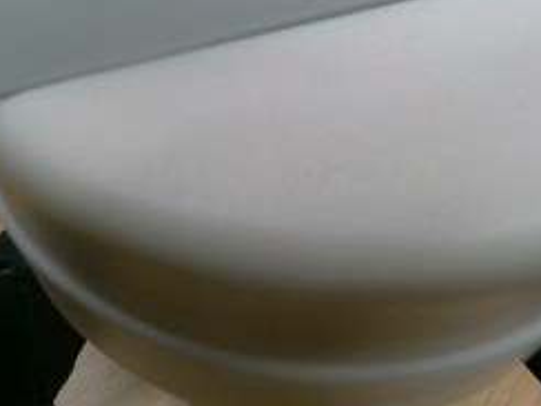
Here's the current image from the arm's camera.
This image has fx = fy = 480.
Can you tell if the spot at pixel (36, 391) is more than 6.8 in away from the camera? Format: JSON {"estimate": false}
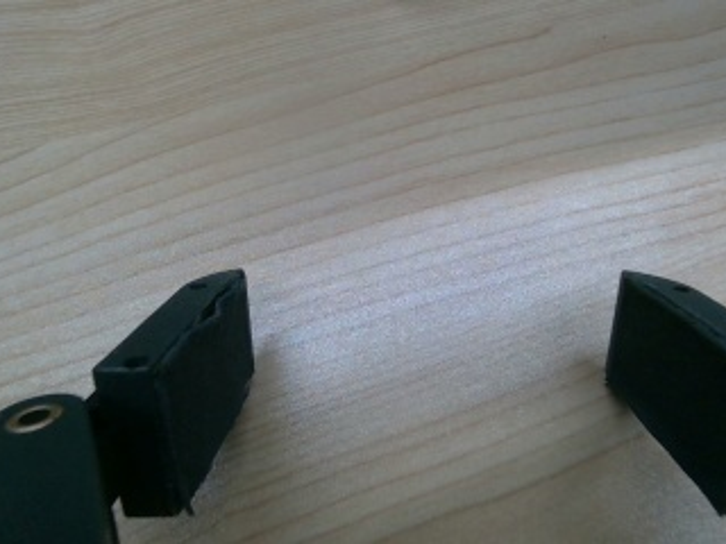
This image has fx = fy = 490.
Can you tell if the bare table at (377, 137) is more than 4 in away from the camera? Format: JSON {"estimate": true}
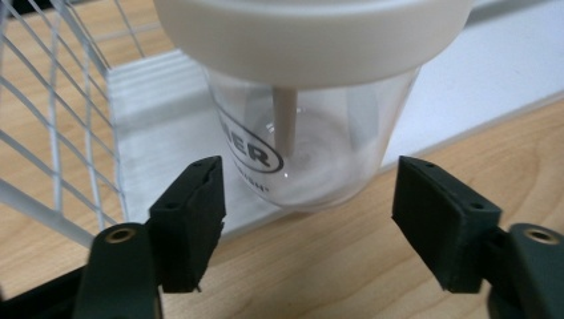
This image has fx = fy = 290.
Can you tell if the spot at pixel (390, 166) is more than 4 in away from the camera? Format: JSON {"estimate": true}
